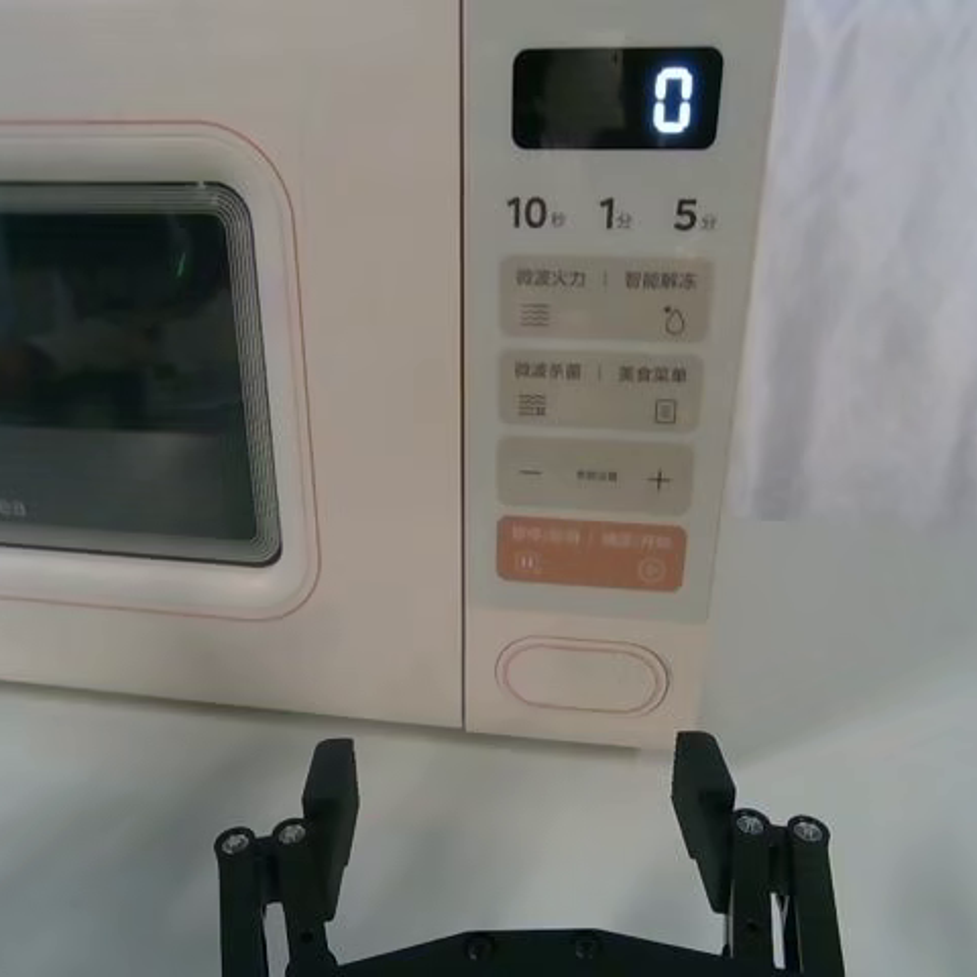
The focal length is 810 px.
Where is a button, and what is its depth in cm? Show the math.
Position in the image: (544, 473)
Edge pixels: (499, 471), (690, 481)
Apparent span = sqrt((690 - 499)^2 + (481 - 471)^2) = 191 px
Real span ≈ 5.7 cm
Distance = focal length * real span / apparent span = 810 * 5.7 / 191 = 24.2 cm
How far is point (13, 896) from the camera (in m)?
0.235
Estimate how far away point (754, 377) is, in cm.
53.6
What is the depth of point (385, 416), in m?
0.246
